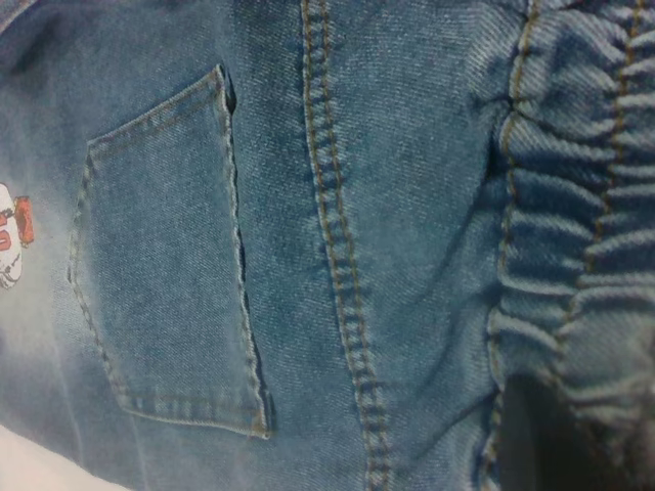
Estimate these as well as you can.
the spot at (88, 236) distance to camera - 27.3 centimetres
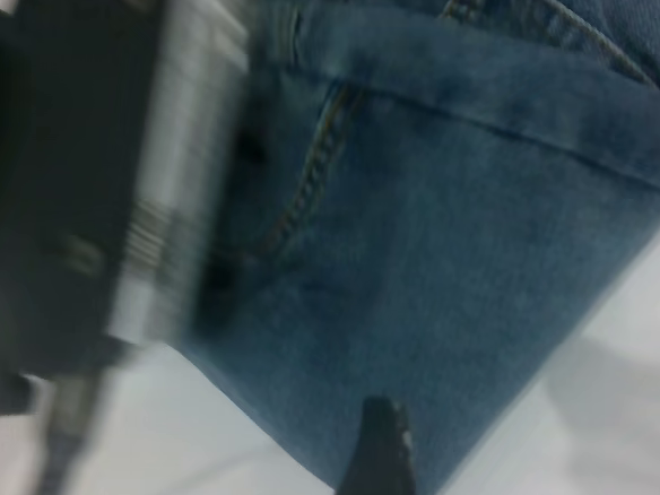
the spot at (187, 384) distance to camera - 31.3 centimetres
